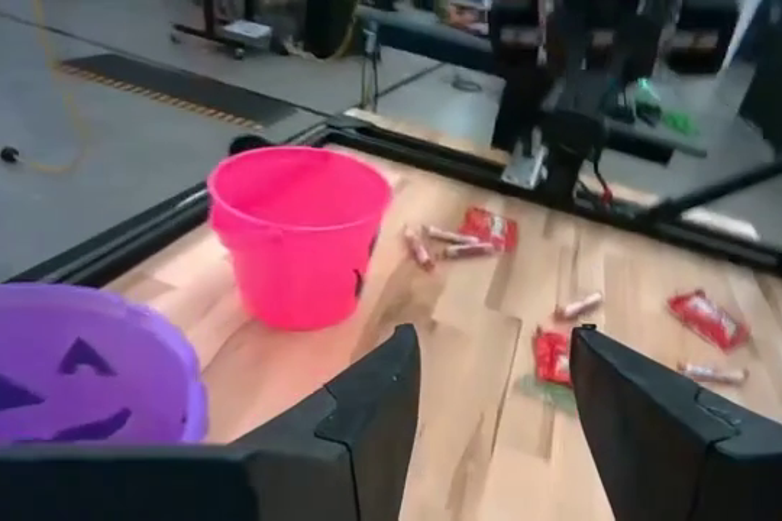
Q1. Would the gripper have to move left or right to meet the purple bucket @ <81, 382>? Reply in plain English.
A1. To center on the purple bucket @ <81, 382>, the arm must translate left.

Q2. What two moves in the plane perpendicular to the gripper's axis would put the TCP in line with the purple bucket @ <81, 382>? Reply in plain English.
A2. The sideways and vertical offset from the gripper's axis to the purple bucket @ <81, 382> is 8.1 in left and 3.3 in down.

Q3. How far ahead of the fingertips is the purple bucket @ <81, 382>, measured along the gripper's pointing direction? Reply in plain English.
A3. In the gripper's forward direction, the gap from the tips to the purple bucket @ <81, 382> measures 4.3 in.

